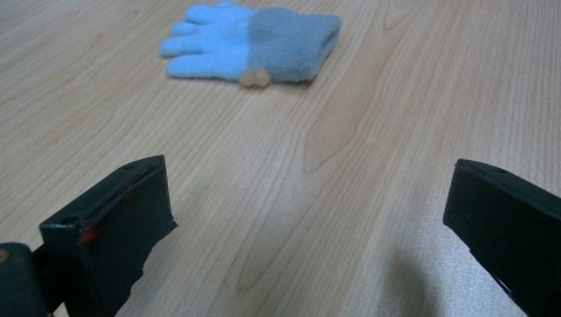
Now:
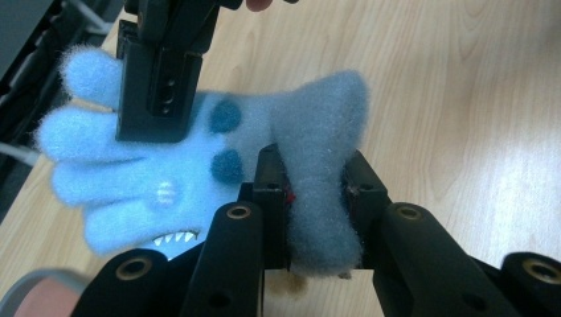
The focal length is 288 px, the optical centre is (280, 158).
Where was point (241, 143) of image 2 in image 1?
moved
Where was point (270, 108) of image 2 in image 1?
moved
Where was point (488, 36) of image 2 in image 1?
[418, 15]
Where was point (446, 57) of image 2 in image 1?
[367, 26]
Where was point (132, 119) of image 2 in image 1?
moved
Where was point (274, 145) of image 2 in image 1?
moved
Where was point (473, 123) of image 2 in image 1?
[379, 91]
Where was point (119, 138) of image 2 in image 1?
moved
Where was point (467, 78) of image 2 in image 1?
[385, 47]
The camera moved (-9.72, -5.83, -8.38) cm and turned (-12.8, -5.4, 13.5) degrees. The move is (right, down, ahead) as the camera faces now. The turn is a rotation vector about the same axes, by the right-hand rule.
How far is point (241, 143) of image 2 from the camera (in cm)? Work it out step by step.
In image 1: it moved, so can't triangulate
Depth by eye: about 10.3 cm
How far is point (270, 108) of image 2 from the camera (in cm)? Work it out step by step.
In image 1: it moved, so can't triangulate
Depth by eye: about 10.2 cm
